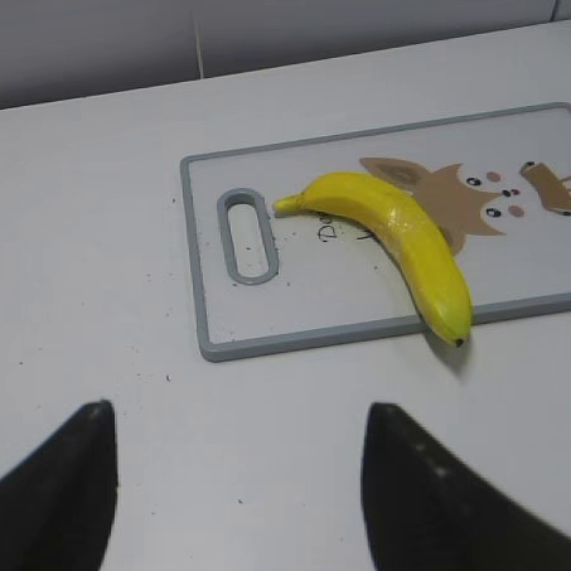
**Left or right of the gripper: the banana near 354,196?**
Right.

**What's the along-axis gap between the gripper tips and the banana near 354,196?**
About 37.2 centimeters.

